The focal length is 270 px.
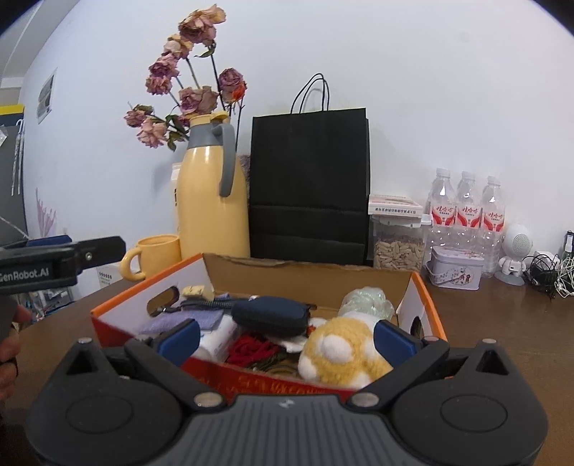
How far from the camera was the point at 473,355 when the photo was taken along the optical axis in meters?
0.068

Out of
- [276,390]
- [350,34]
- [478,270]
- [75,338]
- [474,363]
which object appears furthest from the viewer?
[350,34]

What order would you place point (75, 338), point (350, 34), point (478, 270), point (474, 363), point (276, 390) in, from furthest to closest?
1. point (350, 34)
2. point (478, 270)
3. point (75, 338)
4. point (276, 390)
5. point (474, 363)

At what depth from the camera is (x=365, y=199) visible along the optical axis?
1.567 feet

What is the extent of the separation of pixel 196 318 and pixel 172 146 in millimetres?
464

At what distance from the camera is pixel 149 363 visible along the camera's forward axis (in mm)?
68

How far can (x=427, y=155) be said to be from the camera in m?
0.510

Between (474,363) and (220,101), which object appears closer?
(474,363)

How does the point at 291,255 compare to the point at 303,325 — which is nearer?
the point at 303,325

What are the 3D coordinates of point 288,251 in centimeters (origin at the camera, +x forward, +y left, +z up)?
(57.0, -0.1, 1.5)

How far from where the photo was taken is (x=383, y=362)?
0.184 m

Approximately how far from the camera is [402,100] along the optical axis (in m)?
0.489

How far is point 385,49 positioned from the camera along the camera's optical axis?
1.493ft

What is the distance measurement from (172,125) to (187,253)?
34.3 cm

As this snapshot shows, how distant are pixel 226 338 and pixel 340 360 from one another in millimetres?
129

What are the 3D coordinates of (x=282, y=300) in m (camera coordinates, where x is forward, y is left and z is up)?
(0.285, 0.006, -0.045)

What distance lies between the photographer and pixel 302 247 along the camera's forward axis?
1.827ft

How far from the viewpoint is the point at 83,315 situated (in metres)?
0.343

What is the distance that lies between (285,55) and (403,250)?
0.561m

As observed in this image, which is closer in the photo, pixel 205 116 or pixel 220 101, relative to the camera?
pixel 205 116

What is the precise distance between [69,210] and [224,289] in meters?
1.355

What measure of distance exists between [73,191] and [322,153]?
4.401 ft

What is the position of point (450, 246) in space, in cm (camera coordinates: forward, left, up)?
(49.7, -34.8, 2.6)
